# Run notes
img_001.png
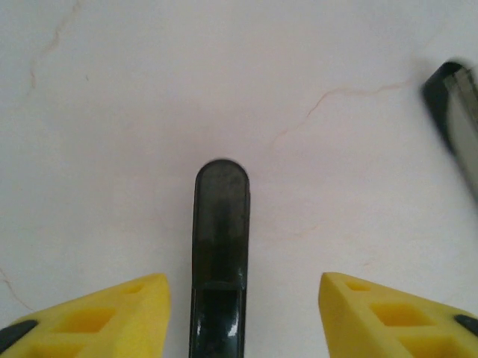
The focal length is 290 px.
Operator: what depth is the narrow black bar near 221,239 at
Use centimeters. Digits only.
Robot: 14.2
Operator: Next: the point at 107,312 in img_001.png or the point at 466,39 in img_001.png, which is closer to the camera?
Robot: point at 107,312 in img_001.png
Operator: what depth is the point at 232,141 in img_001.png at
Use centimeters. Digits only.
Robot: 21.3
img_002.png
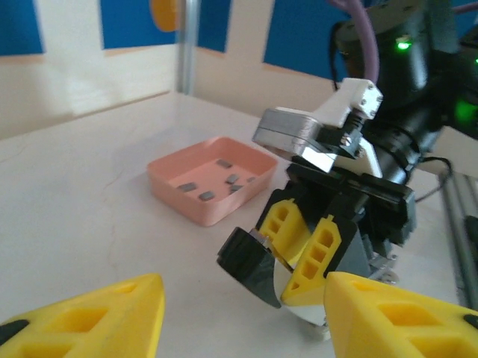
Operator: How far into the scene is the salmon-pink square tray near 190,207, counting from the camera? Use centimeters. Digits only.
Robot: 37.4
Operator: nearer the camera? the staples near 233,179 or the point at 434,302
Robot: point at 434,302
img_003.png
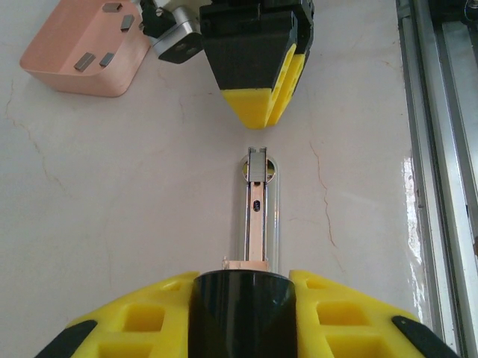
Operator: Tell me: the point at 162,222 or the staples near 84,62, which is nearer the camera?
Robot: point at 162,222
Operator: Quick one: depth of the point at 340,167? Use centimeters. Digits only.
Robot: 25.6
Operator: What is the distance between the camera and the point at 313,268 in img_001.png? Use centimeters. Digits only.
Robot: 19.4
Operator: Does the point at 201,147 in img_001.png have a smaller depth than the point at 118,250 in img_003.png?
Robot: Yes
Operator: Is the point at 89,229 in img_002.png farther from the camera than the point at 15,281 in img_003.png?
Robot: Yes
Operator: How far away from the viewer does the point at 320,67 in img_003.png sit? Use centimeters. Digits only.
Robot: 30.5
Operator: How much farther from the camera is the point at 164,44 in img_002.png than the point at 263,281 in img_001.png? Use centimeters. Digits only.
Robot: 59.1
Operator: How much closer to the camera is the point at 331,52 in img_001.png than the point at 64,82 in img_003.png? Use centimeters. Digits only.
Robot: 9.7
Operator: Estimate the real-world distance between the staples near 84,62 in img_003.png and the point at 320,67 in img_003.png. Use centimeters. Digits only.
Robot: 29.2
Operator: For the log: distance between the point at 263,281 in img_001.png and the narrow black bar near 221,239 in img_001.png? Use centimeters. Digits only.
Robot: 6.6
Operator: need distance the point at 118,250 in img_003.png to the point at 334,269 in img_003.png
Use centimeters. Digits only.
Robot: 18.7
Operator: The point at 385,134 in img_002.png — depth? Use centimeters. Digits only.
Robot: 22.5
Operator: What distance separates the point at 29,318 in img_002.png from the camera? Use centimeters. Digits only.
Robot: 6.6
